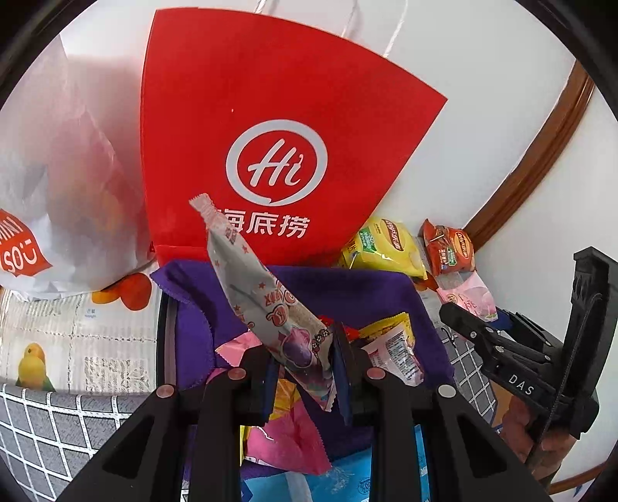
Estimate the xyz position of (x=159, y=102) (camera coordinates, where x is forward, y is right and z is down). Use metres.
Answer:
(0.106, -0.096, -0.110)

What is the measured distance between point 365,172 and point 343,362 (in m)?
0.174

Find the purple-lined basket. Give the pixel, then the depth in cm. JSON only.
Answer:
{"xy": [347, 293], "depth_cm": 31.5}

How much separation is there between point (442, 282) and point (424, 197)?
0.181m

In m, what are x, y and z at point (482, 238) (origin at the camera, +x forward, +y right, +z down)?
(0.516, 0.488, -0.081)

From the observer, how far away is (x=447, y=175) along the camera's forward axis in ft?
1.221

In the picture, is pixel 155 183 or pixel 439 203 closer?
pixel 155 183

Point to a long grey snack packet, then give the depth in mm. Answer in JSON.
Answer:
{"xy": [262, 289], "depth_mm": 83}

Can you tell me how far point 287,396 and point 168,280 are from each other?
15.5 cm

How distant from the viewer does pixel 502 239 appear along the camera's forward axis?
0.464 m

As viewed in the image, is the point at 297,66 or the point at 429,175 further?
the point at 429,175

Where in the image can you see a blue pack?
(347, 479)

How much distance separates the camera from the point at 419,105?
5.64 inches

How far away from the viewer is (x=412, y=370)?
0.226 metres

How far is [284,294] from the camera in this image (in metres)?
0.090

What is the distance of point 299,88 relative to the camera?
0.419ft

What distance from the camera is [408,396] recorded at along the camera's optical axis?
0.195 feet

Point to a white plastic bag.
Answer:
(54, 185)

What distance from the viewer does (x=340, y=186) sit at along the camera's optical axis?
20.9 cm

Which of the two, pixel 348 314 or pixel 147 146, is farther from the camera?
pixel 348 314

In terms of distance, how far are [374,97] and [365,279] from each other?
0.764 feet
